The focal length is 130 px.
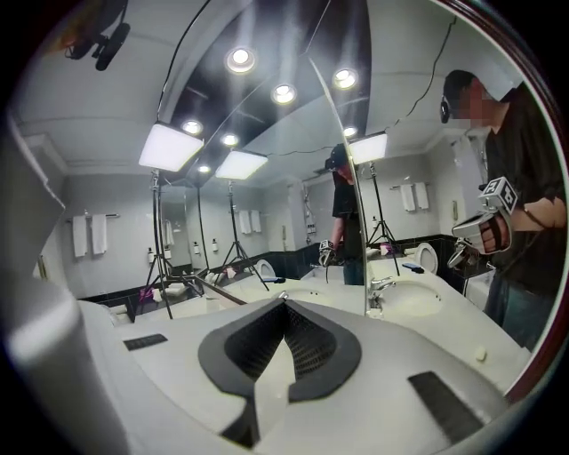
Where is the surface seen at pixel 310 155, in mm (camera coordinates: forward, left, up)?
(1573, -317, 976)

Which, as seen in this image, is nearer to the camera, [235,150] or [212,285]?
[235,150]

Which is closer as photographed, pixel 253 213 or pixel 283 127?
pixel 283 127

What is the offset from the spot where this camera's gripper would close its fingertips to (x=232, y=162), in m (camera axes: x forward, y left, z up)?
(0.756, 0.376, 0.547)

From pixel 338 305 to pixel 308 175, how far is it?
6.785ft

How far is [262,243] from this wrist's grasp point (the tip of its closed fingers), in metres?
2.277

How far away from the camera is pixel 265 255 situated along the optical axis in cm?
236.4

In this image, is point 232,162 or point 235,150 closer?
point 235,150

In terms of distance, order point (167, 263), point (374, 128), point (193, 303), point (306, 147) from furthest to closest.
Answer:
1. point (306, 147)
2. point (374, 128)
3. point (193, 303)
4. point (167, 263)

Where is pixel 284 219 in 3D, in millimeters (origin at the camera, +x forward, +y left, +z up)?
(2219, 18, 198)

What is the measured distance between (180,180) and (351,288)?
191.5cm

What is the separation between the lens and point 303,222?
2.458 metres

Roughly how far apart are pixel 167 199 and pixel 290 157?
1.603 meters

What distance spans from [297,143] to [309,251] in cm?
186.1

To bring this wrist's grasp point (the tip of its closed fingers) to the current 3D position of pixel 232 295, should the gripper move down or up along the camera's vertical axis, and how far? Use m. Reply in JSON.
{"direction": "down", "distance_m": 0.321}

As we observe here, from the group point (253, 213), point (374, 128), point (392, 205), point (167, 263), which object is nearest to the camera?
point (167, 263)

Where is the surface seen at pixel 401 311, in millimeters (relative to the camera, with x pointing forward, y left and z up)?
(460, -548, -383)

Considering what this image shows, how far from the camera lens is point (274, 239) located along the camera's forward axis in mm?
2367

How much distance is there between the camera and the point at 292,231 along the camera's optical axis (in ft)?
7.127

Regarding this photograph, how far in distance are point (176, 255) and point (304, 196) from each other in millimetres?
2276

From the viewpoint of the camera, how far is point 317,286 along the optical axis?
0.990 meters

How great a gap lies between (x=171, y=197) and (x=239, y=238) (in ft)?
3.591

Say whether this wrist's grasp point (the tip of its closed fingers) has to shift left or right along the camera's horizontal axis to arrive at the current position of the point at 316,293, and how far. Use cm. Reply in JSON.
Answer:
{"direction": "right", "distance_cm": 22.5}

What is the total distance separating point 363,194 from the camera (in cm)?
175.1

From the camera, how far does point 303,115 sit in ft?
2.941

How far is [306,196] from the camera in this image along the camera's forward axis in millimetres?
2559

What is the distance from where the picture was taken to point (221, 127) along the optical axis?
26.99 inches
